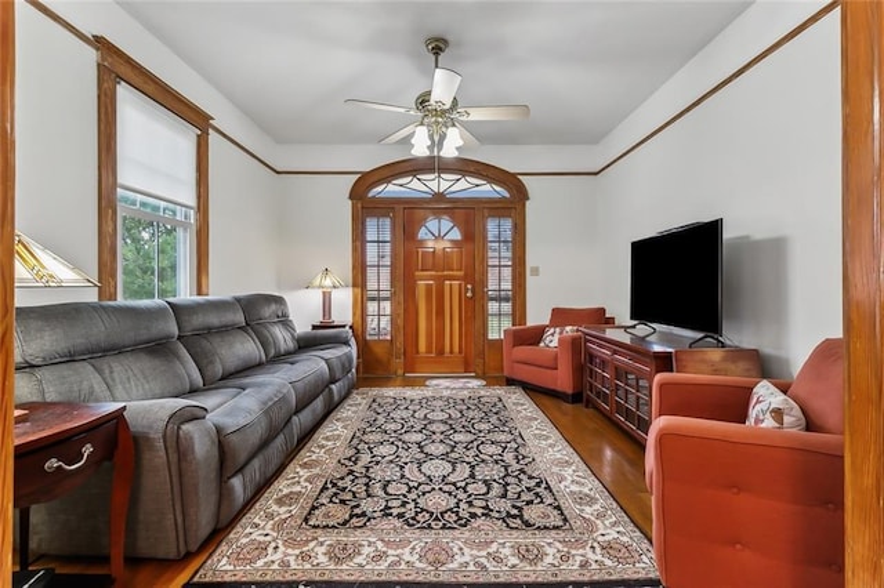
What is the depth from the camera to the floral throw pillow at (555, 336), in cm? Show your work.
Edges: (538, 345), (578, 327)
Actual size across the line of sight ≈ 44.9 cm
Size in the image = sqrt((578 - 538)^2 + (345 - 327)^2) = 44 px
Focal length ≈ 420 px
Distance = focal length * actual size / size in the image = 420 * 44.9 / 44 = 428.6 cm
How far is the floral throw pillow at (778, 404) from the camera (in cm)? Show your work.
Edges: (745, 421), (806, 421)
Actual size across the line of sight ≈ 23.2 cm
Size in the image = 806 - 745 = 61 px
Distance = focal length * actual size / size in the image = 420 * 23.2 / 61 = 159.7 cm
